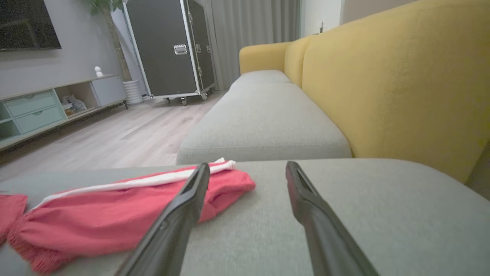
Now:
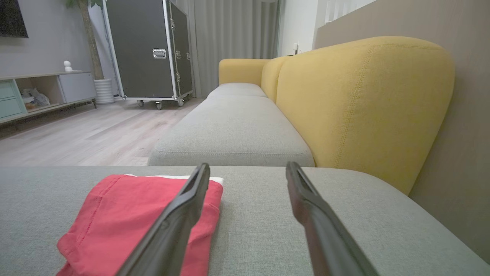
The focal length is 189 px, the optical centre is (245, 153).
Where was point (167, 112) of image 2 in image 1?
[192, 107]
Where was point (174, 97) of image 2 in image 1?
[198, 92]
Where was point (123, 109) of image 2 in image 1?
[151, 108]
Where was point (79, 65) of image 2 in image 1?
[108, 69]
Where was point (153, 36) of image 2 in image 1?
[172, 32]
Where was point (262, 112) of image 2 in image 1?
[288, 99]
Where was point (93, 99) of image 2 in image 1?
[124, 101]
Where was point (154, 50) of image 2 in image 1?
[174, 47]
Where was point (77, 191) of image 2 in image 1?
hidden
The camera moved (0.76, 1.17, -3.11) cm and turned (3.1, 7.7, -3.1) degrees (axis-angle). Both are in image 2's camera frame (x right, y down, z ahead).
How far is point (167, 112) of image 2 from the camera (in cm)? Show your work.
Same point in image 1: (192, 107)
Lens distortion: small
Corrected for the turn = (192, 107) rotated by (-3.1, -7.7, 3.1) degrees = (167, 112)
Disparity in x = 167 - 167 = 0 px, too small to triangulate
Depth by eye ≈ 243.2 cm
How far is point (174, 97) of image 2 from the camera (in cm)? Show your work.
Same point in image 1: (198, 92)
Lens distortion: small
Corrected for the turn = (198, 92) rotated by (-3.1, -7.7, 3.1) degrees = (174, 98)
Disparity in y = 98 - 97 = 1 px, too small to triangulate
Depth by eye ≈ 248.6 cm
